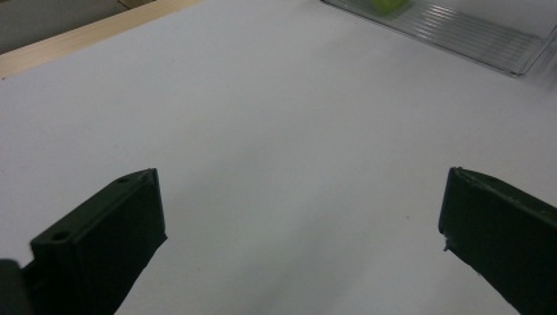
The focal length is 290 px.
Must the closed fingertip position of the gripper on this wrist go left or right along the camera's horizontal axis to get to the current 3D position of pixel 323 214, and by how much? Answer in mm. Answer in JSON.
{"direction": "right", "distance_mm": 21}

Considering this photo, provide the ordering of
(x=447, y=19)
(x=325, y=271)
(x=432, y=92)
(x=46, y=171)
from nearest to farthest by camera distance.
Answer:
(x=325, y=271) → (x=46, y=171) → (x=432, y=92) → (x=447, y=19)

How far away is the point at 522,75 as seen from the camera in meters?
0.288

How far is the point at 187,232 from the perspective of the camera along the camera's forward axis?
183 mm

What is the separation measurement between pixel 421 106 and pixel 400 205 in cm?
11.1

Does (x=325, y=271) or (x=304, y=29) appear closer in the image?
(x=325, y=271)

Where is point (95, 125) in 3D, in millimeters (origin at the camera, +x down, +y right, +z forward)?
(-28, -156, 240)

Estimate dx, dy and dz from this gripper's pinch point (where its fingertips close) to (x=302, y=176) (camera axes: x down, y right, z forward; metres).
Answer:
(0.006, 0.008, 0.098)

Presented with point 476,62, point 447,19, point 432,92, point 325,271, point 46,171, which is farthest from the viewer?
point 447,19

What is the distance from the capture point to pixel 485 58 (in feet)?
0.991

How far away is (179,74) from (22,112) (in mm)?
138

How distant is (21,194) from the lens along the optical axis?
19.8 cm

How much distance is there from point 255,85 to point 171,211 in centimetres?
14.3

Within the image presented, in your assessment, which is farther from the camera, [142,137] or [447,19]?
[447,19]

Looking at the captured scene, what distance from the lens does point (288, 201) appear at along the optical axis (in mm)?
198

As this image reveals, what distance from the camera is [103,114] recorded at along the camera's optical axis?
9.78 inches

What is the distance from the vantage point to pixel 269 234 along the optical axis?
184 mm

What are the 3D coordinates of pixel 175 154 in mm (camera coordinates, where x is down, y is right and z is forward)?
(-3, -81, 223)

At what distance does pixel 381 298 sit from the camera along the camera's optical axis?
16.1cm

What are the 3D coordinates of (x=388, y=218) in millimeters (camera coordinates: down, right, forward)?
(41, 74, 191)

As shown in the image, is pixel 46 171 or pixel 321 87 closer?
pixel 46 171

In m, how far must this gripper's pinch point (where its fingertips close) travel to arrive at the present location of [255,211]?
0.088

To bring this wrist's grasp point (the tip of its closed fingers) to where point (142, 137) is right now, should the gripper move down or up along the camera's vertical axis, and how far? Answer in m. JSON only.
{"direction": "up", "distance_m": 0.024}

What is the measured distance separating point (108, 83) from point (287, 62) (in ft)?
0.585

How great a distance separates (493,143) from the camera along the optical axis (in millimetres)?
233

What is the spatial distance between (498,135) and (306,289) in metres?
0.208

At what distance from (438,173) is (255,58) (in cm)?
20.7
